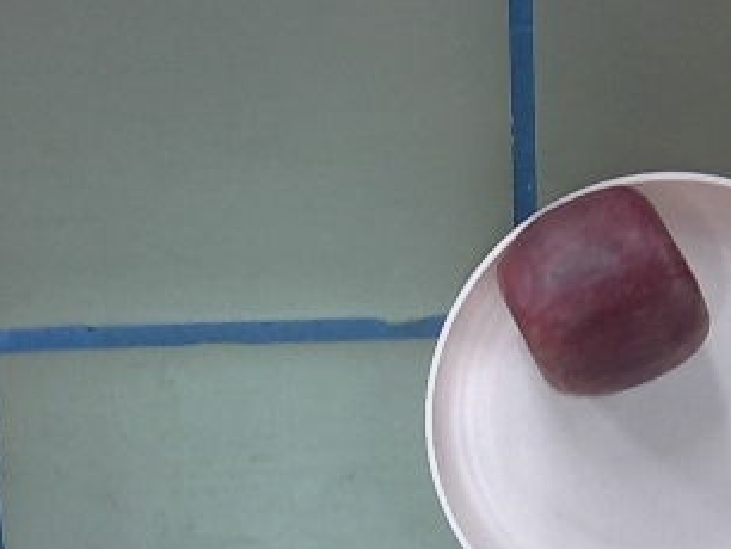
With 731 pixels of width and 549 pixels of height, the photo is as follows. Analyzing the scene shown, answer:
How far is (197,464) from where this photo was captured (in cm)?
49.3

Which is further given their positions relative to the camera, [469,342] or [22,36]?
[22,36]

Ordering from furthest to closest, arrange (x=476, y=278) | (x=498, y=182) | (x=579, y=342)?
(x=498, y=182) > (x=476, y=278) > (x=579, y=342)

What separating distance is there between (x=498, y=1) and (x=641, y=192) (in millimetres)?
99

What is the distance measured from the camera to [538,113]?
18.43 inches

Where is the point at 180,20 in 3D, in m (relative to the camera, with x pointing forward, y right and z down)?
(0.481, -0.075, -0.104)

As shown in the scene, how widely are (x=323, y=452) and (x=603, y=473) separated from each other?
121mm

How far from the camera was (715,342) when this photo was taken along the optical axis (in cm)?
45.8

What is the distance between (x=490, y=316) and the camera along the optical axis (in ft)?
1.490

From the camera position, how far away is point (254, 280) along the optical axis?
485mm

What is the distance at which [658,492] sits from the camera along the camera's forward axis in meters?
0.463

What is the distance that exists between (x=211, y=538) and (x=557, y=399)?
0.541 ft

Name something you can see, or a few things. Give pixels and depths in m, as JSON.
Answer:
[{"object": "apple", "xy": [603, 285], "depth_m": 0.390}, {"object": "plate", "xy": [691, 521], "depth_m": 0.462}]

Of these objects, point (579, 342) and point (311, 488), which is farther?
point (311, 488)

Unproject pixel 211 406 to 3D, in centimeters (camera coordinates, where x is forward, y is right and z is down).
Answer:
(49.0, -6.7, 5.8)

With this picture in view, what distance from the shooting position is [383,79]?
1.556 ft

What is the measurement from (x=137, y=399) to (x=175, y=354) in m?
0.026

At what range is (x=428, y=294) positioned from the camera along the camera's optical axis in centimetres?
47.8
